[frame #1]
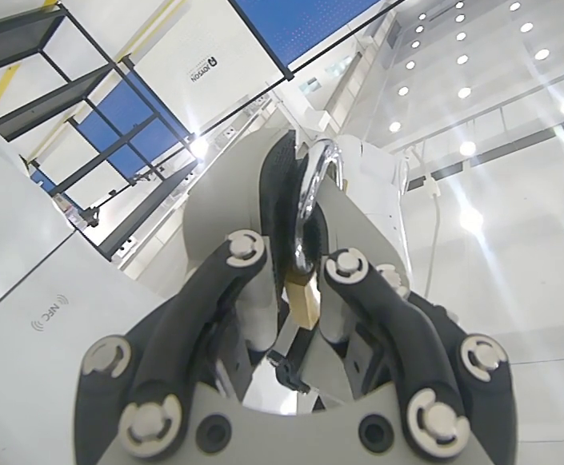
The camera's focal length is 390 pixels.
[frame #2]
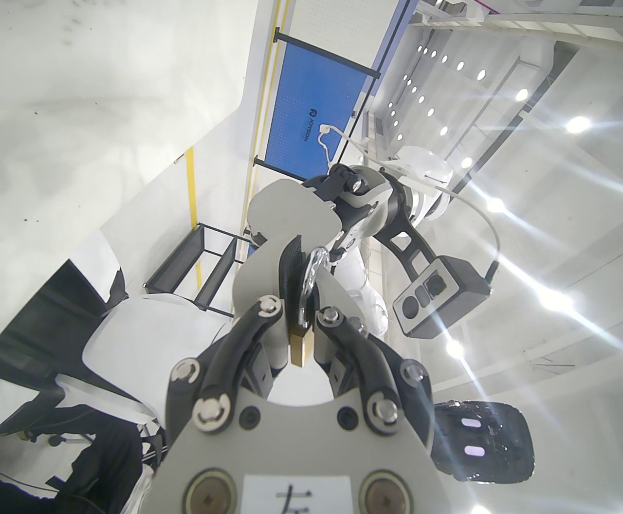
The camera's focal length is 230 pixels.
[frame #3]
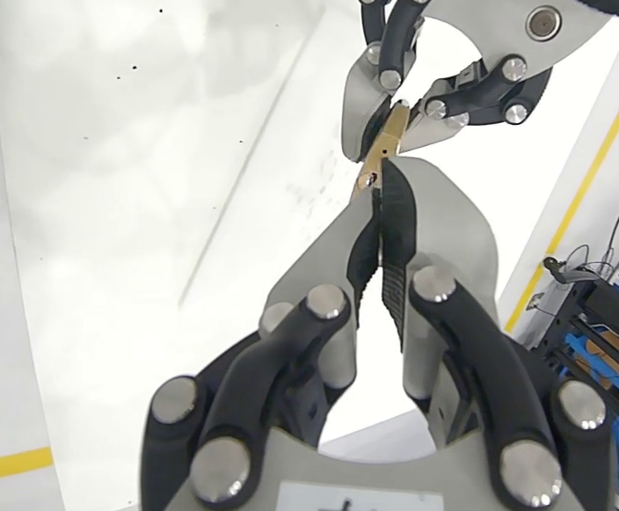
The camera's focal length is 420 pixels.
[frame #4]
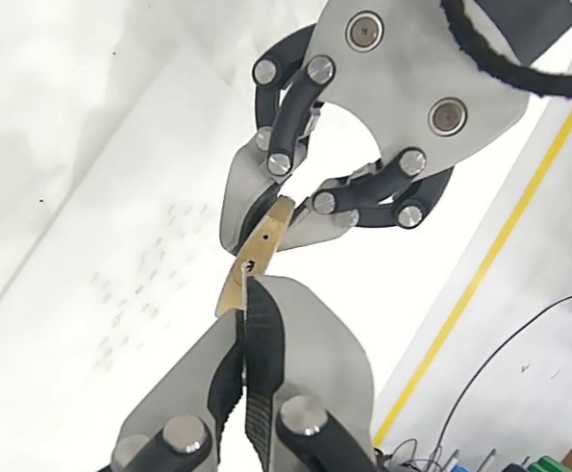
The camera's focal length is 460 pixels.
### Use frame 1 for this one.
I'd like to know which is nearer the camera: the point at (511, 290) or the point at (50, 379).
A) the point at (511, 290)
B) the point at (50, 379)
B)

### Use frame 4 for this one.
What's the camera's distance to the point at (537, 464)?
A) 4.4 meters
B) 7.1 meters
A)

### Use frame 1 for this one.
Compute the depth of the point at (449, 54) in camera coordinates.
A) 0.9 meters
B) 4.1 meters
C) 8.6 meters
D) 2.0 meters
C)

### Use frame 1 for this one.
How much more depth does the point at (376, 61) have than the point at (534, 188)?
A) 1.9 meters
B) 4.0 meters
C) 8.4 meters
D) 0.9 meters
A)

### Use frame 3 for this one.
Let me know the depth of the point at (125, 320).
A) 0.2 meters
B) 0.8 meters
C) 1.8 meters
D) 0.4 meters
D)

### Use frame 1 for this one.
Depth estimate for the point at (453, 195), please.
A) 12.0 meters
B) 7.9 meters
B)

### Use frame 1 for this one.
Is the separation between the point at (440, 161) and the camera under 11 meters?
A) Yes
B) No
A)

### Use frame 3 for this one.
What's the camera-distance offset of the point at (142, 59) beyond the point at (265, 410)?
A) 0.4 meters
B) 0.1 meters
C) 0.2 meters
C)

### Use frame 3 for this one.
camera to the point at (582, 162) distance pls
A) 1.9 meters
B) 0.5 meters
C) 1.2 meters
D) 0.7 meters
A)

